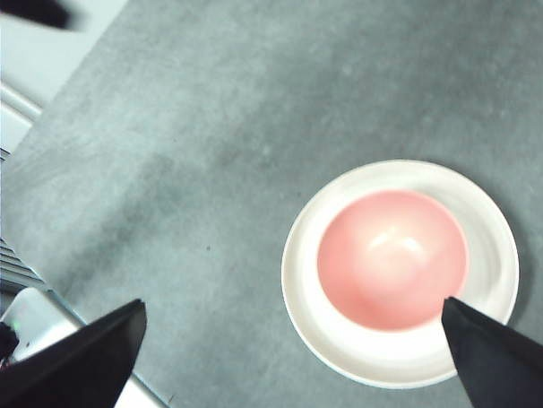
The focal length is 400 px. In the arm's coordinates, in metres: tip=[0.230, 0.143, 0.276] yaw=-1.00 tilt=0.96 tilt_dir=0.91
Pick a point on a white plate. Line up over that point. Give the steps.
White plate: pixel (405, 359)
Where the gripper would land: (426, 394)
Offset right in the picture ≈ -0.011 m
Offset up in the picture ≈ 0.025 m
Picture right, in the arm's axes = (cos(yaw), sin(yaw)) = (cos(-1.00), sin(-1.00)) = (0.540, -0.841)
Picture up, in the arm's axes = (-sin(yaw), cos(yaw)) = (0.841, 0.540)
Move = offset right · picture right + offset up · picture up = -0.011 · (0.540, -0.841) + 0.025 · (0.841, 0.540) = (0.015, 0.023) m
Goal = tip + move = (0.230, 0.143) + (0.015, 0.023) = (0.245, 0.166) m
Distance to move = √(0.015² + 0.023²) = 0.027 m
Already lined up (within 0.02 m)? 0.027 ≥ 0.02, so no
